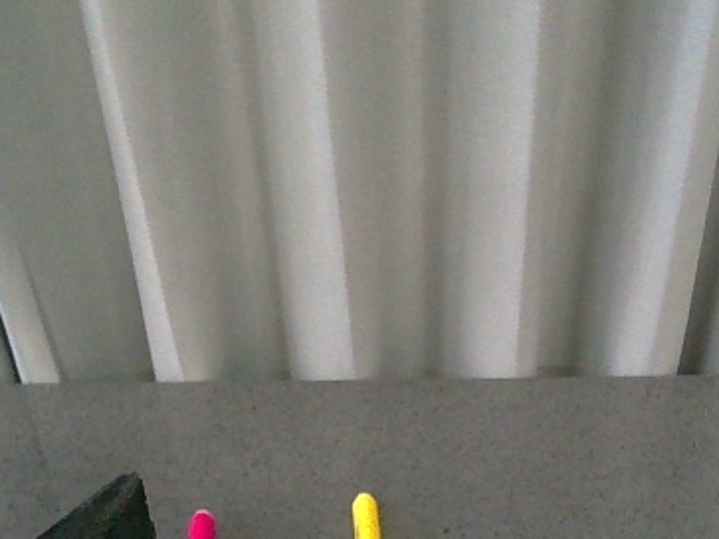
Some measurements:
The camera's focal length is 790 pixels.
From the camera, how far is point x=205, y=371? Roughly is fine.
27 inches
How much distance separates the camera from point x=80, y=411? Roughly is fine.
25 inches
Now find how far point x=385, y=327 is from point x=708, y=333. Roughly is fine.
11 inches
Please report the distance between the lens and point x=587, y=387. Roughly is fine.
25 inches
